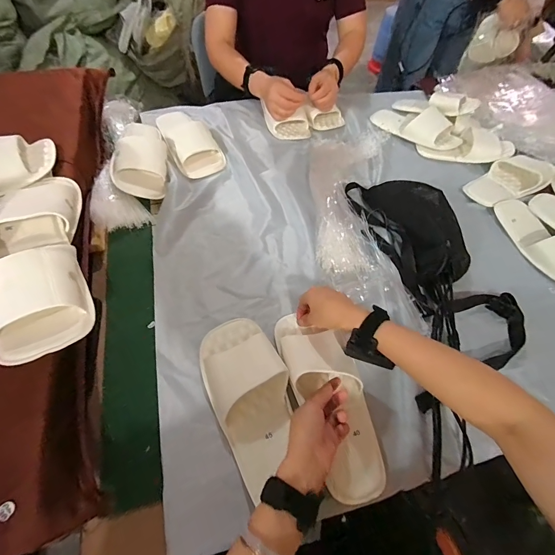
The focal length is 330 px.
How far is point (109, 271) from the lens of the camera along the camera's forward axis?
598mm

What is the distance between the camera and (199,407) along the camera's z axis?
476mm

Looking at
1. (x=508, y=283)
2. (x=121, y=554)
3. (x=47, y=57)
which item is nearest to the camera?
(x=121, y=554)

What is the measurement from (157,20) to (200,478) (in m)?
2.132

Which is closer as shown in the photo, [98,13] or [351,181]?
[351,181]

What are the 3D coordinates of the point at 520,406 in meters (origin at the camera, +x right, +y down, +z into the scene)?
(0.242, 0.128, 0.328)

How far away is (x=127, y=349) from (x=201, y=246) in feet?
0.732

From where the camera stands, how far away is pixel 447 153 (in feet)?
2.833

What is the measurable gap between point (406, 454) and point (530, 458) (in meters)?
0.177

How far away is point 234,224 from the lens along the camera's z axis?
67.0cm

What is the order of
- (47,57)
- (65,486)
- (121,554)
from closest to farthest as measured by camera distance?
(65,486) → (121,554) → (47,57)

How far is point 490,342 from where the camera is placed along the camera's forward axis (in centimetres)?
56.6

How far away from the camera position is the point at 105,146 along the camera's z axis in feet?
2.481

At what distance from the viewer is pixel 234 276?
0.607 metres

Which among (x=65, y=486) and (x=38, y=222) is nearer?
(x=65, y=486)

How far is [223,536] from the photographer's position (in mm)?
397

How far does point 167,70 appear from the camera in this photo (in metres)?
1.734

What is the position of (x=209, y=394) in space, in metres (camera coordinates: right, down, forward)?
(-0.098, 0.168, 0.476)

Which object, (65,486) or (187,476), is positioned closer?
(65,486)

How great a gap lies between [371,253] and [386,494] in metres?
0.387

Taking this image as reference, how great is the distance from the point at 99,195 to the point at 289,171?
16.16 inches

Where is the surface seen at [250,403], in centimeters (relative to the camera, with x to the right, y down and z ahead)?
(-3.8, 17.9, 46.7)

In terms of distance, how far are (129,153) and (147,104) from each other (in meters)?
1.359
